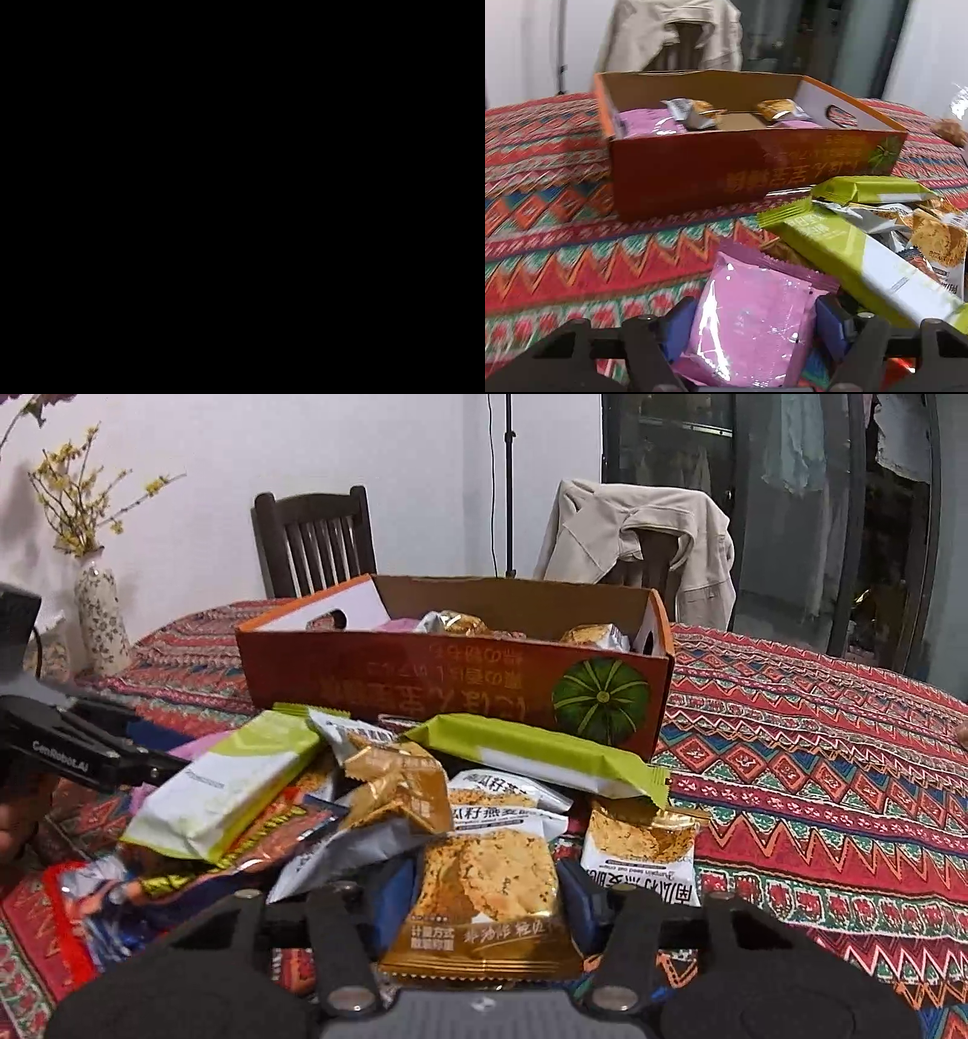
Measured in 3D, the distance from point column 625, row 53 to the green-and-white bar near column 863, row 265 is 114.4 cm.
Measured in 3D, the distance from the pink snack packet near column 755, row 294 to the open orange cardboard box near column 718, row 170 is 12.3 cm.
Measured in 3D, the distance from point column 738, row 264 to point column 575, row 3 is 173.6 cm.
